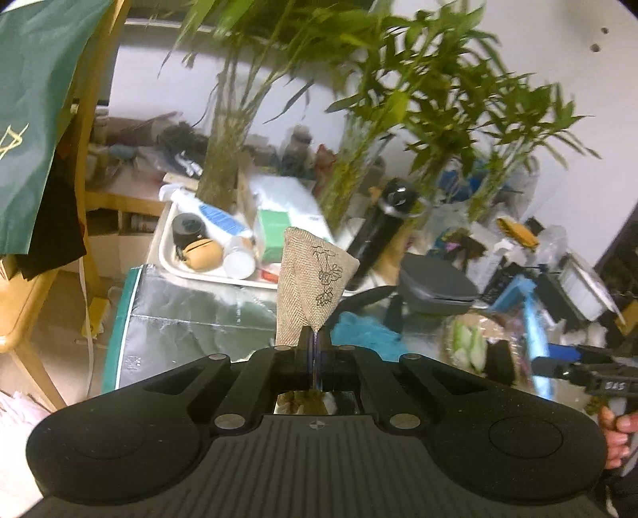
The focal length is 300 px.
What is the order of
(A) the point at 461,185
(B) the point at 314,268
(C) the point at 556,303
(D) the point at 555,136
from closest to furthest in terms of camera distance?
(B) the point at 314,268, (D) the point at 555,136, (C) the point at 556,303, (A) the point at 461,185

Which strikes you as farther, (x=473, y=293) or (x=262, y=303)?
(x=473, y=293)

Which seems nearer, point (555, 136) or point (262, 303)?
point (262, 303)

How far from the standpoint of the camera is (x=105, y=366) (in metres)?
0.30

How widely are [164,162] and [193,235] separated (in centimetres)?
34.5

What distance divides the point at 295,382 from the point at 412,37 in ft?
1.80

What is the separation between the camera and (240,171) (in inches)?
22.26

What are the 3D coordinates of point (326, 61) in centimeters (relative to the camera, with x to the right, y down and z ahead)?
(1.8, -36.5, 44.0)

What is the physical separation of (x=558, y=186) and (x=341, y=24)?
1.39 m

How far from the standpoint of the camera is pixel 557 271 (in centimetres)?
74.6

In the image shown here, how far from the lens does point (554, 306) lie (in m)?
0.65

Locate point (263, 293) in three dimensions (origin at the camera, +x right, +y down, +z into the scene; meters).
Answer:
(-0.091, 0.050, 0.503)

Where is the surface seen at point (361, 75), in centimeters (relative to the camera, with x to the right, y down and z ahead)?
(8.7, -36.2, 47.8)

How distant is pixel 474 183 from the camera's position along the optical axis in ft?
3.45

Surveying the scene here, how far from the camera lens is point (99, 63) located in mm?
352

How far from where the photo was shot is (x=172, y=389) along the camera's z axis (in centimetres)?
7.2

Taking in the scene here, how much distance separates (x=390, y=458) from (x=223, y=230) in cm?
50.9

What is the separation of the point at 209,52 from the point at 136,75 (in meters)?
0.27

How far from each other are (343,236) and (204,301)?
1.291 ft

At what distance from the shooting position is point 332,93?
94.2 cm

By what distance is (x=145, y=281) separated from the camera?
0.42m

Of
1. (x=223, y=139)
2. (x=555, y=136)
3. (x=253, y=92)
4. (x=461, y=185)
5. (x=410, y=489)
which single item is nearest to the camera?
(x=410, y=489)

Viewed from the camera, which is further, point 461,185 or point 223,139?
point 461,185
